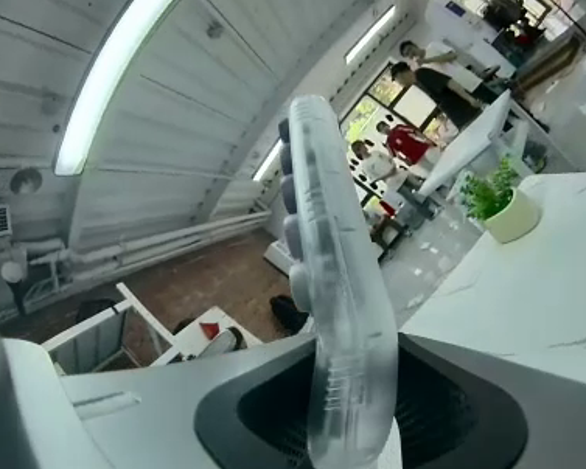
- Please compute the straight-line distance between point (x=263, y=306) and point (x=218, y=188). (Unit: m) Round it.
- Roughly 1.8 m in a straight line.
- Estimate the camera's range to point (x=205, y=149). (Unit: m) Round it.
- The depth is 2.8 m.
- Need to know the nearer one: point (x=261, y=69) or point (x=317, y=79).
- It's point (x=261, y=69).
